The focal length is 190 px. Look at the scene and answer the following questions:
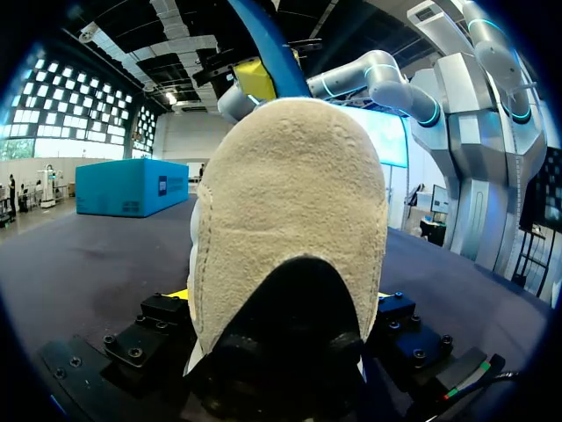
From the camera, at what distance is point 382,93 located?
1.236 ft

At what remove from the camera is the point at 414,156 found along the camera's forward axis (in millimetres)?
2487

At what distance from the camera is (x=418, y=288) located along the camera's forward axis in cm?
15.0

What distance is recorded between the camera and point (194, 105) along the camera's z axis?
5345 mm

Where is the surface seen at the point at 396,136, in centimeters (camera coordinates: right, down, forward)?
(137.8, -92.3, 171.8)

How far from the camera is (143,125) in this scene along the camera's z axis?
476.7 centimetres

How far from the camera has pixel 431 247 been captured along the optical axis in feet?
0.957

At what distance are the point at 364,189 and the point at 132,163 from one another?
1.500ft

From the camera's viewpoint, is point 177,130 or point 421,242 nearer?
point 421,242

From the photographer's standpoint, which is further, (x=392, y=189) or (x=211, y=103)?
(x=211, y=103)

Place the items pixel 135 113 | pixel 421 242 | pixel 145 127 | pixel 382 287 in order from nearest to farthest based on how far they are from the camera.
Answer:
pixel 382 287
pixel 421 242
pixel 135 113
pixel 145 127

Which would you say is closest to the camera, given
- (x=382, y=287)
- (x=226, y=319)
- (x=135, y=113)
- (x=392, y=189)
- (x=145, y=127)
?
(x=226, y=319)

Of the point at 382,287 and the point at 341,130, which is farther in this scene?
the point at 382,287

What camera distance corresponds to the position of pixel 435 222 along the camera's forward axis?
1.878 metres

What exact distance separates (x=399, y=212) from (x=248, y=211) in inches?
142.38

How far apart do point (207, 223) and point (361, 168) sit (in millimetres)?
58

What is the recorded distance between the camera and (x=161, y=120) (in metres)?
5.351

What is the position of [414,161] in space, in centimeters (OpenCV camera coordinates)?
(234.8, -93.5, 247.9)

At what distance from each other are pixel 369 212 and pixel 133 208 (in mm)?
463

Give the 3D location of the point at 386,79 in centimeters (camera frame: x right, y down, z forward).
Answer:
(29.9, -37.7, 34.5)

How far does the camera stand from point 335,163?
6.0 centimetres

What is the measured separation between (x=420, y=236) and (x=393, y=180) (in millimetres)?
1429

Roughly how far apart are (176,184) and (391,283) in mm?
633
